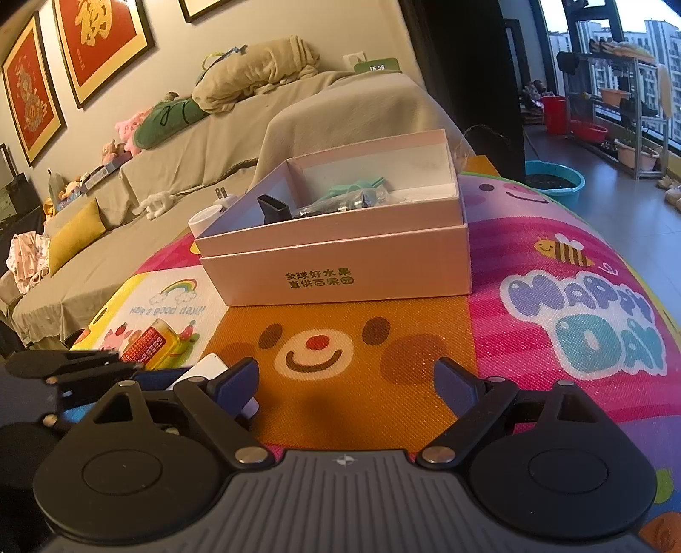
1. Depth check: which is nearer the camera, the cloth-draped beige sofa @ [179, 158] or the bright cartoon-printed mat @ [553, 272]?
The bright cartoon-printed mat
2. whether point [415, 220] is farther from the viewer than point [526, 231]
No
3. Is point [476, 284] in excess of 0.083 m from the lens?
Yes
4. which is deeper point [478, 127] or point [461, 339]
Point [478, 127]
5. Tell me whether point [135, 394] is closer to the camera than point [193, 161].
Yes
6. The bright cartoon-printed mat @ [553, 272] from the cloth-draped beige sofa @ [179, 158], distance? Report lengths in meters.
1.350 m
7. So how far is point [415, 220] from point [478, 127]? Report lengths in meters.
0.883 m
